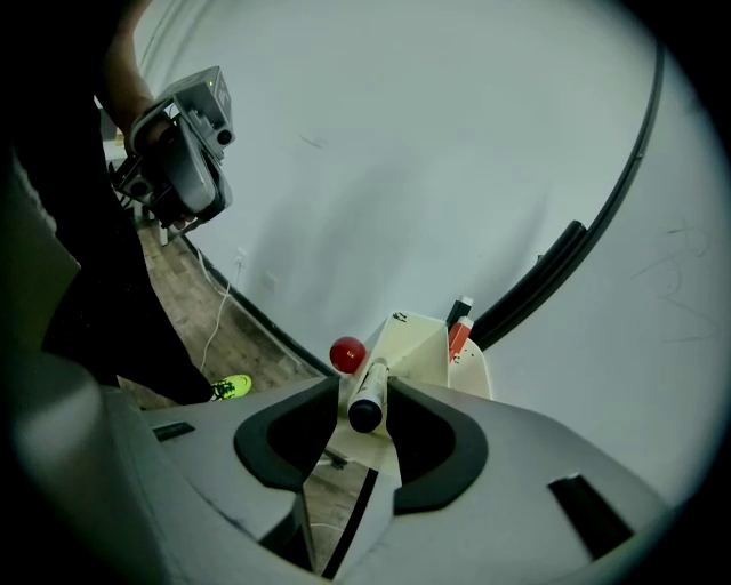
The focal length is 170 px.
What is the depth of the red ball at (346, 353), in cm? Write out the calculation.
Physical size ≈ 2.9 cm
Edges: (336, 368), (357, 339)
Size in the image = sqrt((357 - 336)^2 + (368 - 339)^2) = 36 px
Depth = focal length * physical size / size in the image = 170 * 2.9 / 36 = 13.7 cm
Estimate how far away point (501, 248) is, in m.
0.46
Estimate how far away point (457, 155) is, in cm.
40.3
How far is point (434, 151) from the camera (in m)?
0.42
